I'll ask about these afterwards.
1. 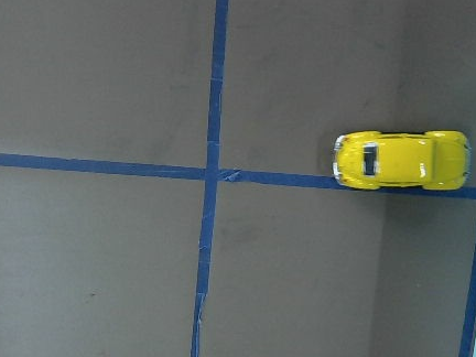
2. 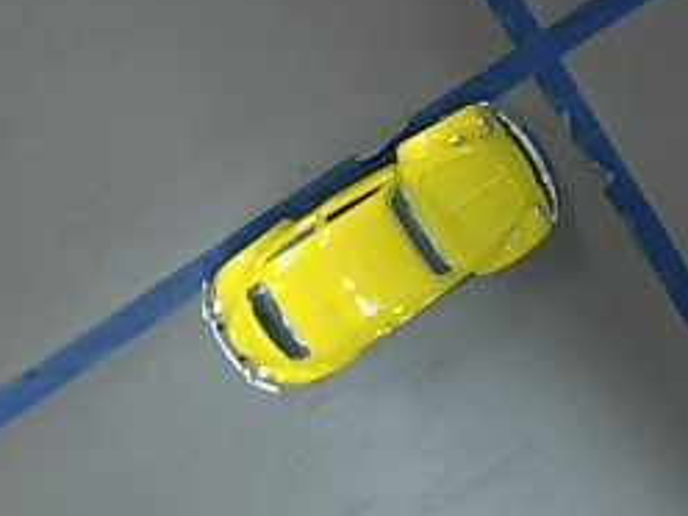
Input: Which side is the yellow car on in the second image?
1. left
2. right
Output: 2.
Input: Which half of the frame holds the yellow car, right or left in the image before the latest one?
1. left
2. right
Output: 2.
